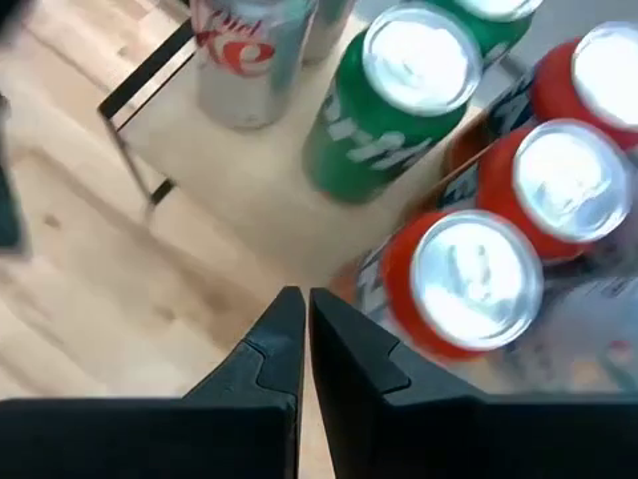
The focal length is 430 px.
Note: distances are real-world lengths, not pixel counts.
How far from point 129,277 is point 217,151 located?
181mm

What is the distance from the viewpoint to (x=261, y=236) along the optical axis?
0.29 metres

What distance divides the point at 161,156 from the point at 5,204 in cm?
15.8

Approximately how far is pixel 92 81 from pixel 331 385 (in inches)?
18.33

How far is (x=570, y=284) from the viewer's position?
0.21 meters

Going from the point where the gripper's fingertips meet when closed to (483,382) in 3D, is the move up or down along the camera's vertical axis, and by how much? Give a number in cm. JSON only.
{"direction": "down", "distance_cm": 6.6}

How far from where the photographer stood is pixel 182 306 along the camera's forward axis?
0.40m

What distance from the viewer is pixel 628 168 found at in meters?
0.21

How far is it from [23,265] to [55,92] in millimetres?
182

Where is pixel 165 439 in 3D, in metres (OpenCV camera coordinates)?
(-0.012, 0.016, 0.033)

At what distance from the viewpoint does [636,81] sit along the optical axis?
22.0 cm

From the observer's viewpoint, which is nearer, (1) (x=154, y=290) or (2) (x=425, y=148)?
(2) (x=425, y=148)

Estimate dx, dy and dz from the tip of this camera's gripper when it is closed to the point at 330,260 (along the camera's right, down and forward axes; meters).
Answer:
(0.008, -0.004, 0.184)

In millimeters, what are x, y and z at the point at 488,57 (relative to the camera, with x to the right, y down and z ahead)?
(86, -93, 228)

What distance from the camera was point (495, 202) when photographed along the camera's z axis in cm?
20.0

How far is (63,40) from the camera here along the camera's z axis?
433 millimetres

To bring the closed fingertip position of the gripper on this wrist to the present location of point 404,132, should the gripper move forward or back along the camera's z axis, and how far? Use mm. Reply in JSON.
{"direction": "forward", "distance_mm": 91}

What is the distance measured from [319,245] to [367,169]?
7.5 centimetres

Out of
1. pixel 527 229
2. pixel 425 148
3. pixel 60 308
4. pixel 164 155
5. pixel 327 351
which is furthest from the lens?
pixel 60 308

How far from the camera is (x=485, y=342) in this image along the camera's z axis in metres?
0.17

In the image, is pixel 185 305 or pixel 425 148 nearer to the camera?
pixel 425 148

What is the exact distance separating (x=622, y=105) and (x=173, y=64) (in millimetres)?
267

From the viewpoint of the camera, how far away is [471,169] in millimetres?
221

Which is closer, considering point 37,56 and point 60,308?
point 60,308

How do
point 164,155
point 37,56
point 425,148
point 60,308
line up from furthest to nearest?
point 37,56 → point 60,308 → point 164,155 → point 425,148

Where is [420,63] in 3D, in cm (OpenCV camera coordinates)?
(4.4, -7.8, 19.5)

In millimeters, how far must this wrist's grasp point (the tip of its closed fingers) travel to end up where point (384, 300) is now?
83
